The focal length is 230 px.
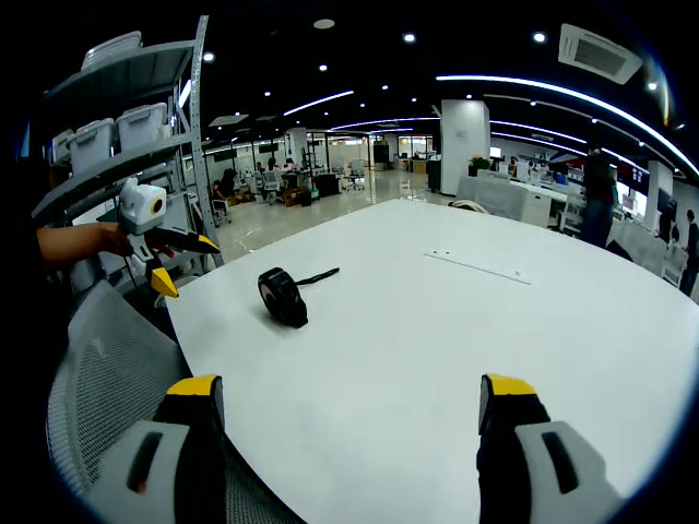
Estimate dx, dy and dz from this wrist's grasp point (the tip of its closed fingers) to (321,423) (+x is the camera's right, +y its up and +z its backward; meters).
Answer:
(-0.040, -0.112, -0.093)

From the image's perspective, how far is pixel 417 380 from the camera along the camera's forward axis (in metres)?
0.261

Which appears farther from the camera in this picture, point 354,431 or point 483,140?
point 483,140

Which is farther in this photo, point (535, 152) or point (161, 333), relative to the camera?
point (535, 152)

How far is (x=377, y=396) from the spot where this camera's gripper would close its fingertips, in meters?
0.153

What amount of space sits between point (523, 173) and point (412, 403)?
503.4cm

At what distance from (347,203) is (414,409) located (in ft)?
14.960

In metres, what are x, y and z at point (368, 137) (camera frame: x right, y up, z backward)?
(0.399, 3.544, -5.408)

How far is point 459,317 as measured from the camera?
36.0cm

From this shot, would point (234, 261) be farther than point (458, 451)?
Yes

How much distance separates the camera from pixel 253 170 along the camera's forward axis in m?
5.439

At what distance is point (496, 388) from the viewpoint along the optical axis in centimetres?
8.5

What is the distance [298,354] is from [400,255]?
370 mm

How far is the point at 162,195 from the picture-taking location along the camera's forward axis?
0.254 m

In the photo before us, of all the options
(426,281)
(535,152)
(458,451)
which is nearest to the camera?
(458,451)

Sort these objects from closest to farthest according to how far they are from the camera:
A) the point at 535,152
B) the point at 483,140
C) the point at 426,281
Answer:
the point at 426,281 → the point at 483,140 → the point at 535,152

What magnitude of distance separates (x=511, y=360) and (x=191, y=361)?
1.637 ft

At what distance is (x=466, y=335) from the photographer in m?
0.319

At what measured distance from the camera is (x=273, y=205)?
501.2 centimetres

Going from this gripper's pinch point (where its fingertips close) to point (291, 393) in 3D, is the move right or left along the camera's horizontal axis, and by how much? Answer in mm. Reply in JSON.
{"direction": "left", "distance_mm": 83}

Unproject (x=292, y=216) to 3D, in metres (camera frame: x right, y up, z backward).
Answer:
(-1.118, 0.971, -4.021)

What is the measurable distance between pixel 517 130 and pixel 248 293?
728.2 cm

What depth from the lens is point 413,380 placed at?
263mm

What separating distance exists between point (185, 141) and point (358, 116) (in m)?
6.143

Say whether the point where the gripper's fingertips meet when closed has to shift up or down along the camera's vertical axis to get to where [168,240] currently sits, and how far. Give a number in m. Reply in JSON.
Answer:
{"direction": "up", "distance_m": 0.110}

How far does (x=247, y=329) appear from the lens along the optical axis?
369mm

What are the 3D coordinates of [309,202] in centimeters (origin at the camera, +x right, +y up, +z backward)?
(-95.1, 146.1, -478.1)
